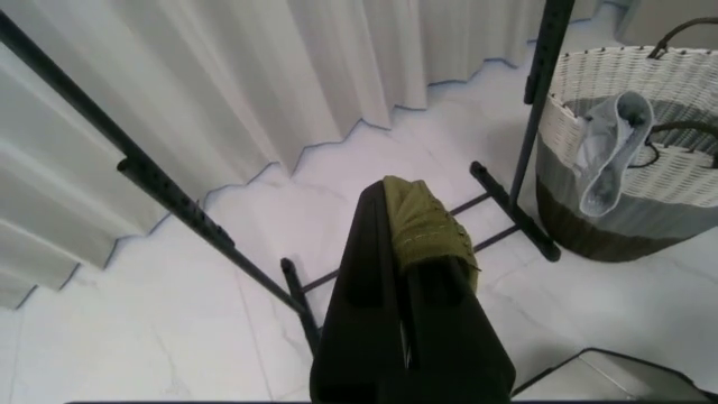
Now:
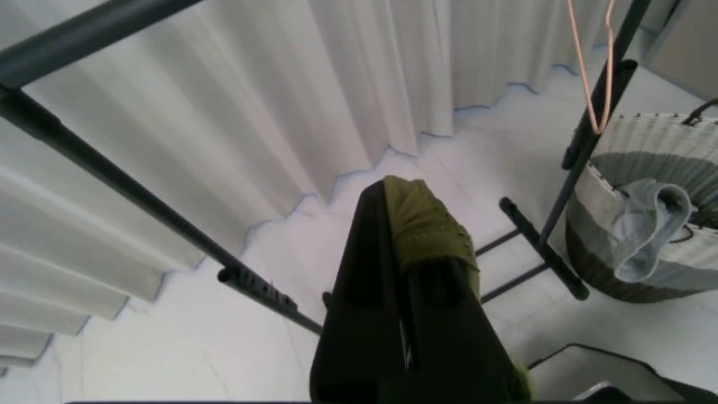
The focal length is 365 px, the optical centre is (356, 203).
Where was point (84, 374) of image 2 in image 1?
[20, 348]
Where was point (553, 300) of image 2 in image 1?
[524, 262]
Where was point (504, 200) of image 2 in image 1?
[474, 164]
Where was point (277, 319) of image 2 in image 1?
[233, 284]
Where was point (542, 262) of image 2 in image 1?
[512, 224]
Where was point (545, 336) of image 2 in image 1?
[515, 299]
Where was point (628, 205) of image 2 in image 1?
[591, 128]
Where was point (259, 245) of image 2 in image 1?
[219, 210]
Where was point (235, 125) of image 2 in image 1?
[189, 71]
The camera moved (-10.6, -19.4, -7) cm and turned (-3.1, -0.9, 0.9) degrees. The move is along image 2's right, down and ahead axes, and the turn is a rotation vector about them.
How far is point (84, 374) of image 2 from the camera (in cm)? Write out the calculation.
Match in image 1: (20, 348)
Lens distortion: small
Corrected for the turn = (20, 348) rotated by (3.1, 0.9, -0.9) degrees = (39, 329)
Disparity in x = 39 − 84 = -45 px
Pixels from centre = 39 − 356 = -317 px
Depth = (focal length × move right − pixels from centre × move ahead) / disparity = (365 × (-10.6) − (-317) × (-7)) / (-45) = (-3869 − 2219) / (-45) = -6088 / (-45) = 135.3 cm
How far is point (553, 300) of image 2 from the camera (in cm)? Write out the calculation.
Match in image 1: (524, 262)
Lens distortion: small
Corrected for the turn = (524, 262) rotated by (3.1, 0.9, -0.9) degrees = (531, 240)
Disparity in y = 240 − 300 = -60 px
Pixels from centre = 240 − 203 = 37 px
Depth = (focal length × move down − pixels from centre × move ahead) / disparity = (365 × (-19.4) − 37 × (-7)) / (-60) = (-7081 − (-259)) / (-60) = -6822 / (-60) = 113.7 cm
